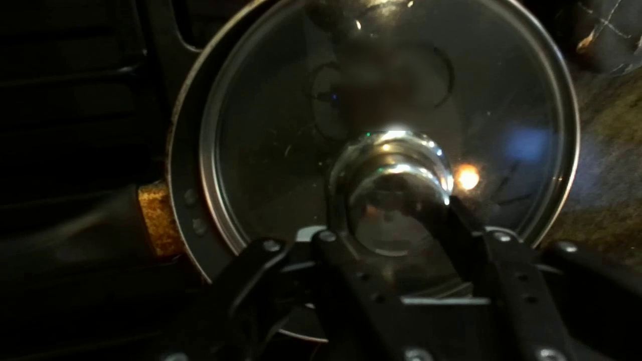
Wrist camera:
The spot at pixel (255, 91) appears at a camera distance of 16.3 centimetres.
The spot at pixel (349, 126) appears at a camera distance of 17.3 centimetres.
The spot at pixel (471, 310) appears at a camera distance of 9.4 centimetres.
